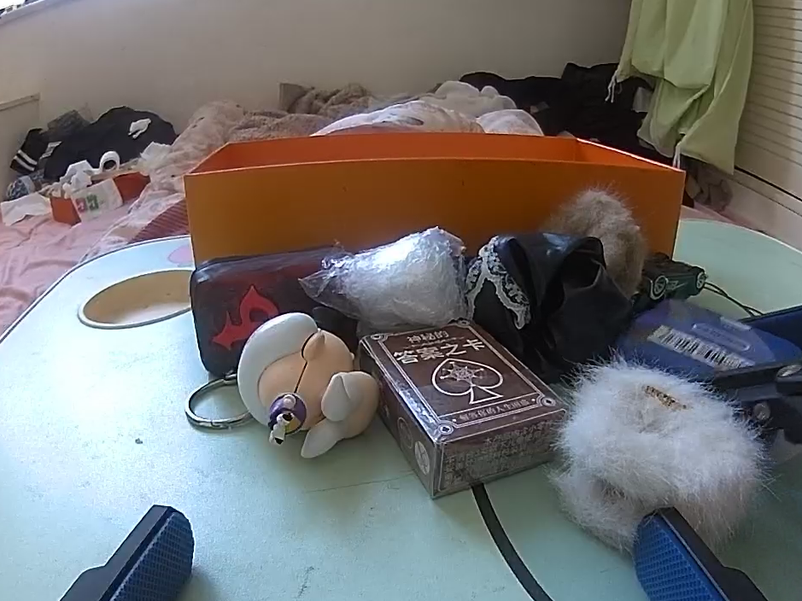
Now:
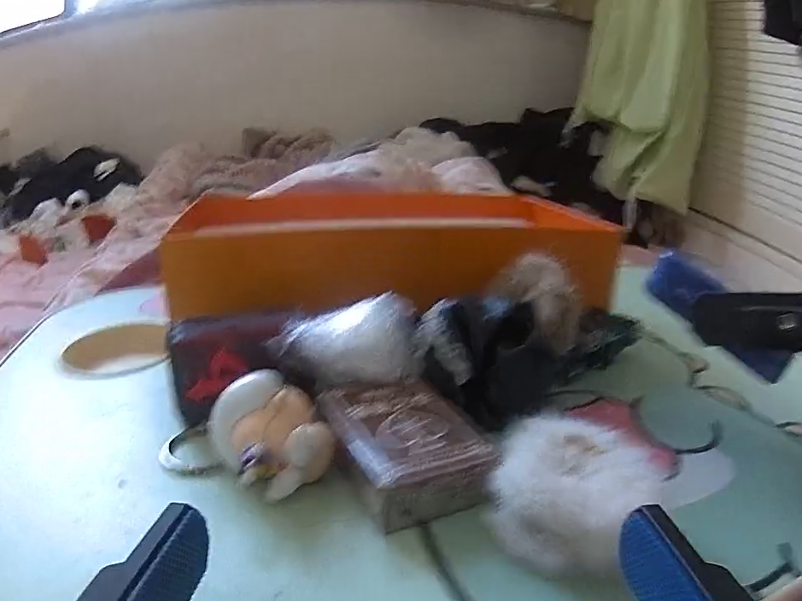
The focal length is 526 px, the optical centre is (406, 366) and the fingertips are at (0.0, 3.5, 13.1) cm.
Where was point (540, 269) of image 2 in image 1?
[602, 206]
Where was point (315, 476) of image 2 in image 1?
[356, 431]
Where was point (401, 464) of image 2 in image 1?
[454, 418]
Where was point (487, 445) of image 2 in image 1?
[550, 397]
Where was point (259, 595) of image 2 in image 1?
[288, 570]
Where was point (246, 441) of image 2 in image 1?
[276, 392]
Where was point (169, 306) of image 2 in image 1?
[194, 248]
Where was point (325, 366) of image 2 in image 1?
[367, 307]
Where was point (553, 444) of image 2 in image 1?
[628, 396]
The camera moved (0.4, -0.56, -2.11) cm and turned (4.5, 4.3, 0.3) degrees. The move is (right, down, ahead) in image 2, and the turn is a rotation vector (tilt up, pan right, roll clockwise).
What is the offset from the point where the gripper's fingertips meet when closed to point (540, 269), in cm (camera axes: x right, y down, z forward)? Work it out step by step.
Same point in image 1: (602, 206)
Lens distortion: too large to triangulate
Depth ~ 22.6 cm
Right of the camera ~ 5.9 cm
Down from the camera ~ -4.3 cm
From the fingertips = (right, down, depth) - fingertips = (5.9, -4.3, 22.6) - (0.0, 3.5, 13.1) = (5.9, -7.8, 9.5) cm
Between the fingers? no
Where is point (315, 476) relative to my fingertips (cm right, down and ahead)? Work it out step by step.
Same point in image 1: (356, 431)
Lens distortion: small
Without the rotation = (356, 431) rotated by (-4.5, -4.3, -0.3) degrees = (315, 475)
Parallax in y = 475 - 476 = -1 px, too small to triangulate
Depth ~ 16.6 cm
Right of the camera = (x - centre x) * depth / focal length = (315 - 406) * 16.6 / 526 = -2.9 cm
Down from the camera = (y - centre y) * depth / focal length = (476 - 366) * 16.6 / 526 = 3.5 cm
From the fingertips = (right, down, depth) - fingertips = (-2.9, 3.5, 16.6) - (0.0, 3.5, 13.1) = (-2.9, 0.0, 3.5) cm
Between the fingers? no
